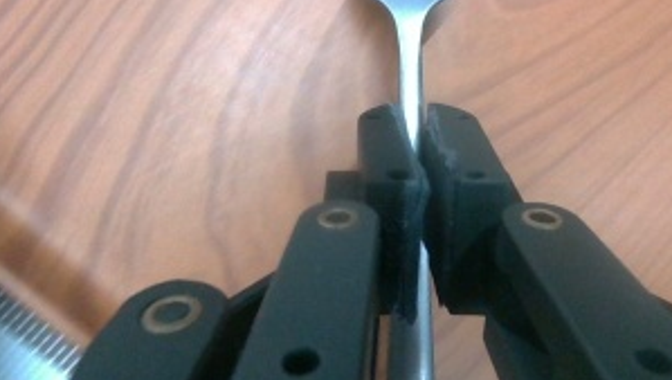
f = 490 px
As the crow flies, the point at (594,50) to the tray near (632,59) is 1.2 centimetres.
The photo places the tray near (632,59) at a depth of 12.7 centimetres.
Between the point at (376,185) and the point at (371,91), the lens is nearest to the point at (376,185).
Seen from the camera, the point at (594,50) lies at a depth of 12.5 centimetres.
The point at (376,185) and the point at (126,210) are 6.1 centimetres apart.
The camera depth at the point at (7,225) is 11.1 centimetres.
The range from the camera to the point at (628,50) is 12.7 centimetres.
